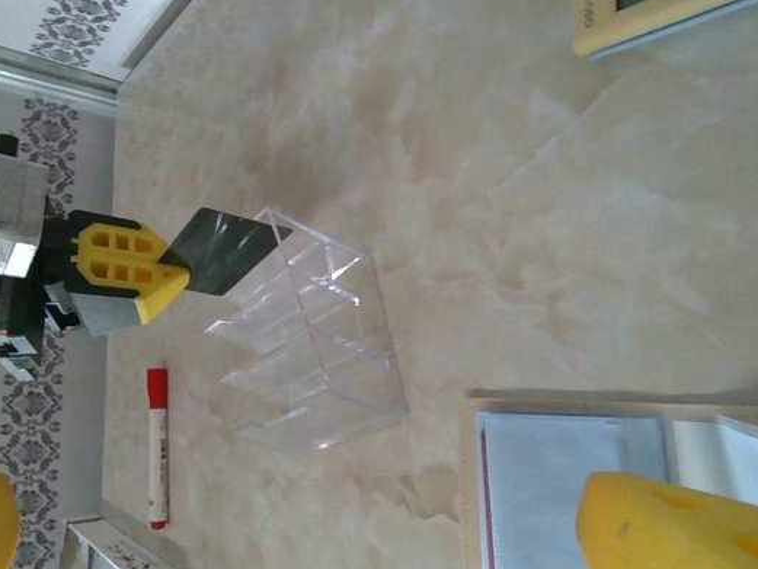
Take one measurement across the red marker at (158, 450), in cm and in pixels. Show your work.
Physical span: about 14.3 cm
Opposite edges: (157, 368), (159, 528)
Span in the image = sqrt((159 - 157)^2 + (528 - 368)^2) = 160 px
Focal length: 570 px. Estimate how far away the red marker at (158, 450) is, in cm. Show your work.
Distance from the camera = focal length * physical span / span in the image = 570 * 14.3 / 160 = 50.9 cm
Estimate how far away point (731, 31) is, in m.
0.190
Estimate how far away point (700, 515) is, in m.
0.073
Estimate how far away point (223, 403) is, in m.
0.454
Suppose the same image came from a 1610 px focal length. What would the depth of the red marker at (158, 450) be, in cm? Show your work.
Distance from the camera = focal length * physical span / span in the image = 1610 * 14.3 / 160 = 143.9 cm
